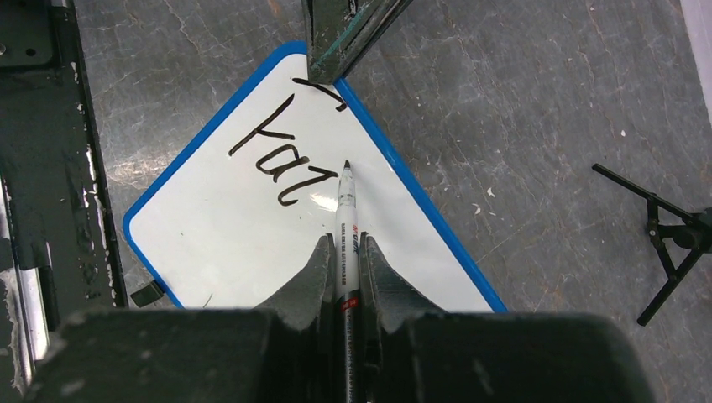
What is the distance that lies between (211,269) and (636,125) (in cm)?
50.5

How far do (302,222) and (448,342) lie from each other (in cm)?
18.6

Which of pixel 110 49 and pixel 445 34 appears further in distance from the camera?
pixel 445 34

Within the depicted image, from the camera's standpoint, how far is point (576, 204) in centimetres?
40.9

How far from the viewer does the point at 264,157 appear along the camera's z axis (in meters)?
0.208

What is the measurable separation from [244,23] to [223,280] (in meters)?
0.236

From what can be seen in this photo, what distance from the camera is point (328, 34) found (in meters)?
0.167

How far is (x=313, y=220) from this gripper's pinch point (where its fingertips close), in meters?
0.066

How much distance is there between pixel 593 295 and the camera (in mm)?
403

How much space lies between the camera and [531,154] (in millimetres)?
400

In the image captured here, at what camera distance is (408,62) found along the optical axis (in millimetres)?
373

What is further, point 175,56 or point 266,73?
point 175,56

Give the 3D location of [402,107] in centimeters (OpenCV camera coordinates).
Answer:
(4.9, -9.7, 36.6)

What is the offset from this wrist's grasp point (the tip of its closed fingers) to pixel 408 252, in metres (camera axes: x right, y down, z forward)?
(0.031, 0.010, 0.048)

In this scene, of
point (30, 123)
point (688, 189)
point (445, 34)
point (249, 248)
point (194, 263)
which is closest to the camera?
point (249, 248)

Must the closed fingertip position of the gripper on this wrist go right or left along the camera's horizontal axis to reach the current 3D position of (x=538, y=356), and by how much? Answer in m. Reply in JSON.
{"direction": "right", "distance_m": 0.017}

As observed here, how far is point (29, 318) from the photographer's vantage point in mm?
272

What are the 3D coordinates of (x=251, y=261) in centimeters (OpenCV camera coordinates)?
(-6.7, 3.8, 23.7)

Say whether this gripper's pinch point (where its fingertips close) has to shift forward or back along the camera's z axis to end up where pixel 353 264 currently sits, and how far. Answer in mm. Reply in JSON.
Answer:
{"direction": "back", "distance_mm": 42}

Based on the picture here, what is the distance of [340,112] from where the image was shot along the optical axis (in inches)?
7.31

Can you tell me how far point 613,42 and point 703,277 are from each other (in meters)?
0.312

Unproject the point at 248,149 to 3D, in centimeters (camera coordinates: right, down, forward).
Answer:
(-6.1, -3.1, 21.0)

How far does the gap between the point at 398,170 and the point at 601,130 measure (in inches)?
14.62

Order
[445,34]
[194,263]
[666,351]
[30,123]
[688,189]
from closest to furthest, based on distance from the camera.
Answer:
[194,263]
[30,123]
[445,34]
[666,351]
[688,189]

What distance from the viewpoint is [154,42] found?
31.4 centimetres

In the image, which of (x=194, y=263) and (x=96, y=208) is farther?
(x=96, y=208)

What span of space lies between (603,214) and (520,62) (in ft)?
0.654
